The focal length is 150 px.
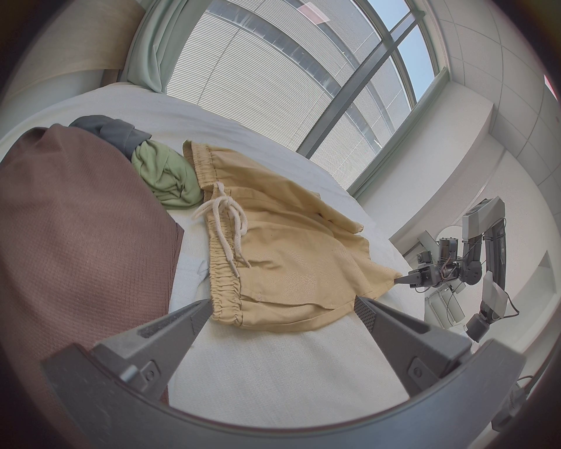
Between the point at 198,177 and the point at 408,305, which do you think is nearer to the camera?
the point at 198,177

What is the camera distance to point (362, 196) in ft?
6.391

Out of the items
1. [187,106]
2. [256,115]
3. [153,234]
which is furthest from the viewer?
[256,115]

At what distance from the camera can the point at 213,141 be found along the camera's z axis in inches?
15.17

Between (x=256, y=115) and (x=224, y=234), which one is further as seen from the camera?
(x=256, y=115)

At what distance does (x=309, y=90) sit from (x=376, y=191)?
149.6 centimetres

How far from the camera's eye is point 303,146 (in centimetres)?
138.4

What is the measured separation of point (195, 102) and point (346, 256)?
1.254 m

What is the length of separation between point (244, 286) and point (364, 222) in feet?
2.718

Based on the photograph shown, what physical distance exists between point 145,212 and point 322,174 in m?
1.195

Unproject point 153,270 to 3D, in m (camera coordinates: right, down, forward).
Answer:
(-0.102, 0.036, 0.097)

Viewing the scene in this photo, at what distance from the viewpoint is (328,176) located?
50.83 inches

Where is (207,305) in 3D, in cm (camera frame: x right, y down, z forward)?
(-4.7, 5.2, 8.5)

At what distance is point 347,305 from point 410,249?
253.5cm

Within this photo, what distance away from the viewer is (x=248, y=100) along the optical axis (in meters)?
0.911

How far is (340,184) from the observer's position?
1898mm

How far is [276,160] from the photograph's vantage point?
2.087ft

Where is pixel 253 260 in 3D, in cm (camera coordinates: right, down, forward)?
(-3.3, 4.3, 18.2)

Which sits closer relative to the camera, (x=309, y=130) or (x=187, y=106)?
(x=187, y=106)

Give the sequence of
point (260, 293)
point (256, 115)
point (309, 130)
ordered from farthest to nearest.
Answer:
point (309, 130), point (256, 115), point (260, 293)

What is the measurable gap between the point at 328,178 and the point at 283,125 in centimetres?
61.6

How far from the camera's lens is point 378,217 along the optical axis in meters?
1.799

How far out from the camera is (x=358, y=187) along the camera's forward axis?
6.217 ft
